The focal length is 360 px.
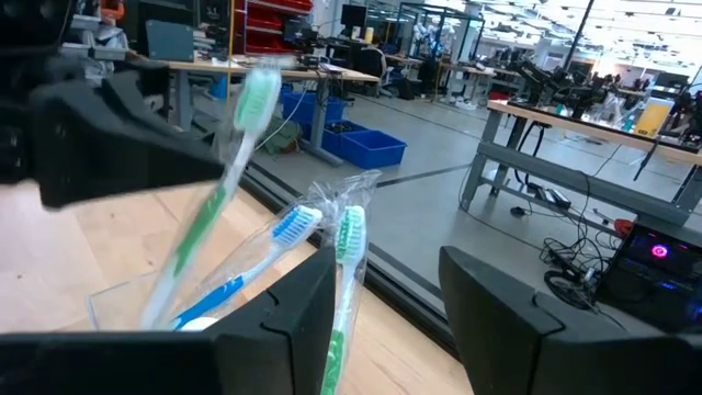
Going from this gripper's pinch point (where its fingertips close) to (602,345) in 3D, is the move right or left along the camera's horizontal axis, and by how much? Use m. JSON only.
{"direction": "right", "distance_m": 0.022}

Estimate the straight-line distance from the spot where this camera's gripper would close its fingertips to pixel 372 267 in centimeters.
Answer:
28.2

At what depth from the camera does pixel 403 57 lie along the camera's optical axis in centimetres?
533.5

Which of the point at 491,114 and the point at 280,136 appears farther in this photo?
the point at 280,136

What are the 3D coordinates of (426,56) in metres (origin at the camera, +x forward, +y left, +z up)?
(5.368, -1.112, 2.160)

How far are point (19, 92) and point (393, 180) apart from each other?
2859mm

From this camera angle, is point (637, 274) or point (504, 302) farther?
point (637, 274)

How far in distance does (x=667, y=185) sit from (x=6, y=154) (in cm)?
288.8

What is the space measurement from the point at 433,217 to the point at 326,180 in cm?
83.8

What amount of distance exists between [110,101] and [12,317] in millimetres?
220

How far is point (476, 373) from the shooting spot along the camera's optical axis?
0.081m

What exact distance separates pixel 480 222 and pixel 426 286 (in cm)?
98.9

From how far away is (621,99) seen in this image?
7.028 feet

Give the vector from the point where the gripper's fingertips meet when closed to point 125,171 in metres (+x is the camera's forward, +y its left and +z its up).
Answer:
(0.066, 0.123, 0.032)

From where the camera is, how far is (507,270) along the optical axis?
6.620 ft

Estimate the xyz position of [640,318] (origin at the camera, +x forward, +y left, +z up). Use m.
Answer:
(1.808, -1.477, -0.616)

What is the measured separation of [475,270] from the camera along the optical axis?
86 millimetres

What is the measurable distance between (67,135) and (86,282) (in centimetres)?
22.5

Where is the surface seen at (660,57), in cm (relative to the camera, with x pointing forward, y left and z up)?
(401.7, -351.6, 161.3)

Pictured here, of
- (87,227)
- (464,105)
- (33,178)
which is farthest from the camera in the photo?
(464,105)

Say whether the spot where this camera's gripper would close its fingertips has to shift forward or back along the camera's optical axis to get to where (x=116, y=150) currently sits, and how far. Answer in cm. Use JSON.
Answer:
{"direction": "forward", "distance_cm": 6.1}

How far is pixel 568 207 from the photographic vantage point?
239.0cm

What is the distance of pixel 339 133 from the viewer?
3.138 meters

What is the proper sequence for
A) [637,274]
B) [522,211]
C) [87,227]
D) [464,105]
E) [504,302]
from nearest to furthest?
[504,302] → [87,227] → [637,274] → [522,211] → [464,105]

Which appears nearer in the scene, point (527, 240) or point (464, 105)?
point (527, 240)

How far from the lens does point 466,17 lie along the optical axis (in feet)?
16.665

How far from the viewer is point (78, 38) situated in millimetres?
1633
